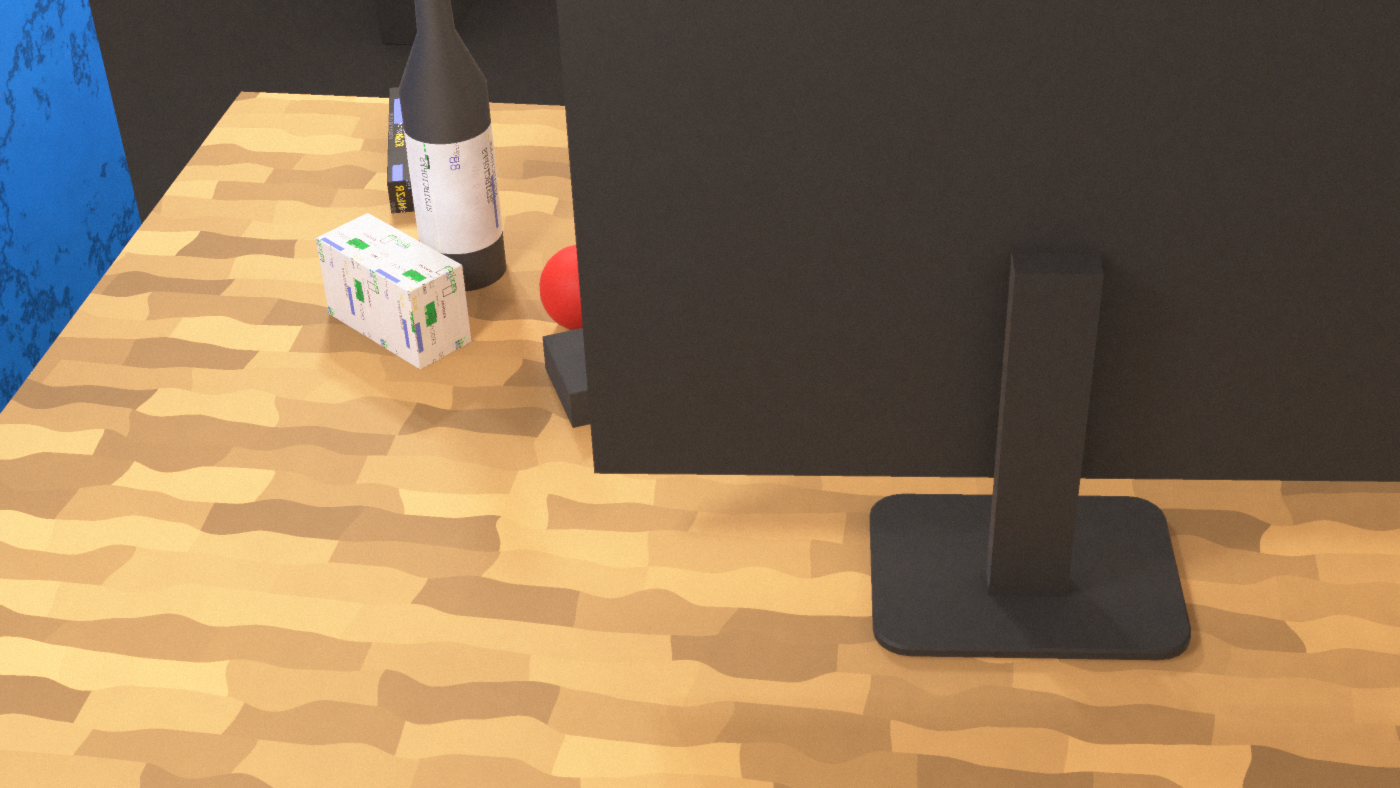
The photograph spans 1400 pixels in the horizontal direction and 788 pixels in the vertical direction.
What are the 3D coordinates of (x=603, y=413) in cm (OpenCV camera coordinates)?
(-6.6, 1.3, 129.5)

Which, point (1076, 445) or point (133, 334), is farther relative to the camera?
point (133, 334)

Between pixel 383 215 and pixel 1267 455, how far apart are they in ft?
2.94

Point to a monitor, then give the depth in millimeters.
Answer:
[993,275], 1212 millimeters

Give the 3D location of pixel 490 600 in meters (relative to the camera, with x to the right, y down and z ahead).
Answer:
(-0.152, 0.149, 1.365)

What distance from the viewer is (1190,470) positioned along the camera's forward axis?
4.254ft

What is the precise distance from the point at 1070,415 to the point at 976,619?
0.17 meters

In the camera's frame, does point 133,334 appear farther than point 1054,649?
Yes

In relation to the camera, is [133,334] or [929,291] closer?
[929,291]

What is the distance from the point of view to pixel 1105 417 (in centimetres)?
127.4

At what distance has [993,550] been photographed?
131.4 cm

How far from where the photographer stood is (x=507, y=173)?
1872mm

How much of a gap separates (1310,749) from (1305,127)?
0.40m

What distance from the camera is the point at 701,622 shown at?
1340 mm

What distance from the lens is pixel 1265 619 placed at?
1.32 meters

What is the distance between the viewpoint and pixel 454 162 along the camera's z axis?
1.62m

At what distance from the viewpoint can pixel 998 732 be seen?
124.6 cm

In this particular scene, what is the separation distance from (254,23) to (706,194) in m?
2.70
